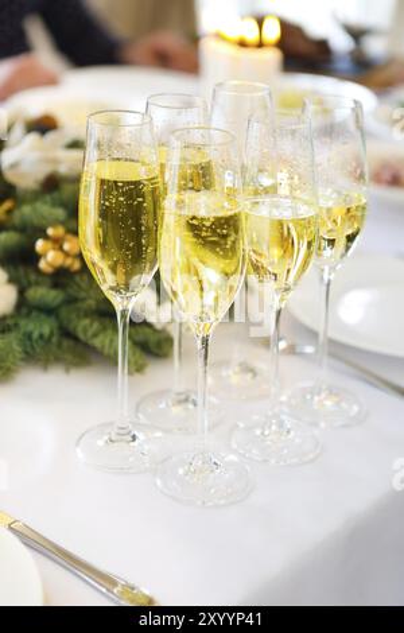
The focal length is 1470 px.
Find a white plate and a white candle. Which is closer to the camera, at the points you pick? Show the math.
White plate: at (129, 82), depth ≈ 196.2 cm
White candle: at (237, 62), depth ≈ 156.3 cm
Depths: 156.3 < 196.2
Closer to the camera: white candle
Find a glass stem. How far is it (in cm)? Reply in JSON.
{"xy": [123, 375], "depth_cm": 97.8}
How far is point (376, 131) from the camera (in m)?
1.68
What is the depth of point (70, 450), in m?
0.97
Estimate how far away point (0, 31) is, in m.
2.52
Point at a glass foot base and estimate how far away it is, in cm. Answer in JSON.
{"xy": [204, 478], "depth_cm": 94.2}
